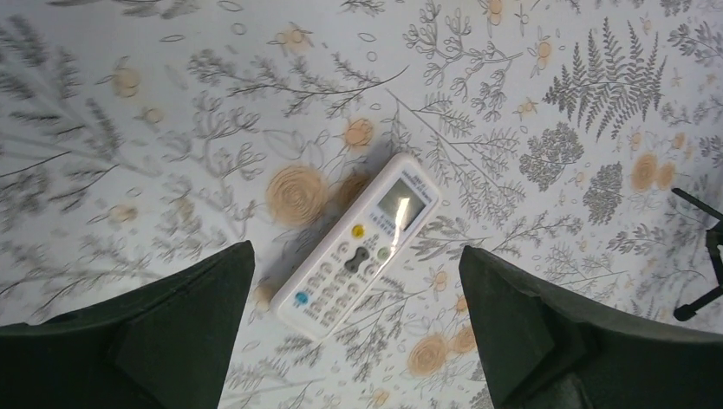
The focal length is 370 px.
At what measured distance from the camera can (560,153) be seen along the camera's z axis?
0.320 m

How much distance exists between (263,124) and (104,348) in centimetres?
16.7

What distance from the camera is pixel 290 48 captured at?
21.2 cm

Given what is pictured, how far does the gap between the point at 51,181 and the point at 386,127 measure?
0.185 m

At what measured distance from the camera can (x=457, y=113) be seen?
0.267 m

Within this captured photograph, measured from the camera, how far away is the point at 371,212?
0.759ft

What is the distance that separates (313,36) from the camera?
21.5 centimetres

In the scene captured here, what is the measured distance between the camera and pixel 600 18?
30.2 centimetres

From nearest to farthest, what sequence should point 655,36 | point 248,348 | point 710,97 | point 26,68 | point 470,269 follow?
point 470,269 < point 26,68 < point 248,348 < point 655,36 < point 710,97

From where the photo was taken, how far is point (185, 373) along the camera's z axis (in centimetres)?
9.5

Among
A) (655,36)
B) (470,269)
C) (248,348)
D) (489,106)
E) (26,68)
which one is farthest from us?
(655,36)

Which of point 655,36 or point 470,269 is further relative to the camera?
point 655,36

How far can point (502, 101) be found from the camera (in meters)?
0.281

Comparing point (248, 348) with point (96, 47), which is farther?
point (248, 348)

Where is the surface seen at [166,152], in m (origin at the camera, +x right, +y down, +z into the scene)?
(-0.104, -0.028, 0.198)

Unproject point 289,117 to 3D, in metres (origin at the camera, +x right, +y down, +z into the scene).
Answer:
(-0.043, -0.051, 0.220)

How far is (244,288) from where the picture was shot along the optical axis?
0.144m

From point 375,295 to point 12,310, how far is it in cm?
20.8

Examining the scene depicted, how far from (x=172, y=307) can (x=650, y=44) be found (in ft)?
1.403

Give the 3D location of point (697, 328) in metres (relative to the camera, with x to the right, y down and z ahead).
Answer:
(0.470, 0.174, 0.514)

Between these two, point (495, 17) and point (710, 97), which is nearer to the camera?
point (495, 17)

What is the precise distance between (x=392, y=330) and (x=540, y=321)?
21.9 centimetres

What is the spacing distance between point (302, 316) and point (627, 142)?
1.120 ft
